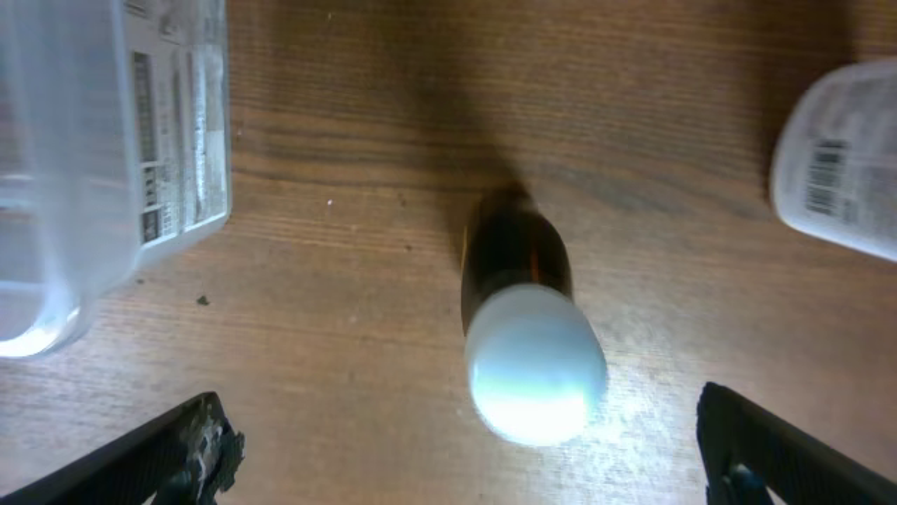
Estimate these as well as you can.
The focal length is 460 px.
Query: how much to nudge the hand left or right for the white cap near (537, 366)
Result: Right: 1.9 centimetres.
